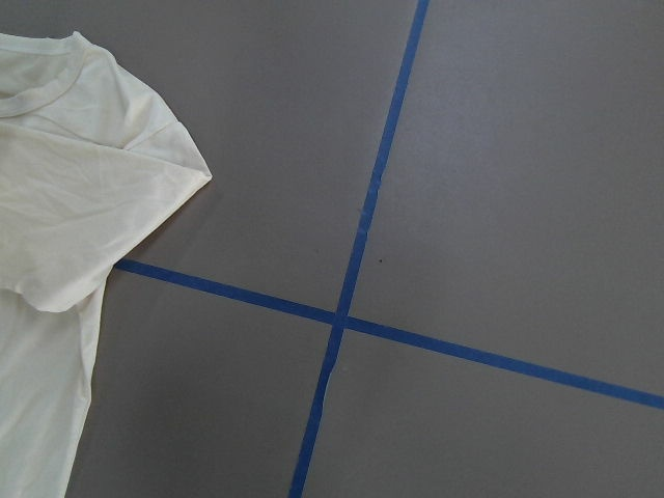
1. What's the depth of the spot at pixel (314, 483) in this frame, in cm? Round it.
Somewhere near 37 centimetres.
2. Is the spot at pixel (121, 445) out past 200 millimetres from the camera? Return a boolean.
True
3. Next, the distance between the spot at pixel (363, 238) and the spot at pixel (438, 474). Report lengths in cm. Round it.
It comes to 20 centimetres.
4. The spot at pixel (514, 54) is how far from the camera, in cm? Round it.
About 45 centimetres from the camera.
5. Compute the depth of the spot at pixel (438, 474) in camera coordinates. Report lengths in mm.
371 millimetres.
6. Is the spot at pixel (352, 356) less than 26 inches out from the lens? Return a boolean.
True
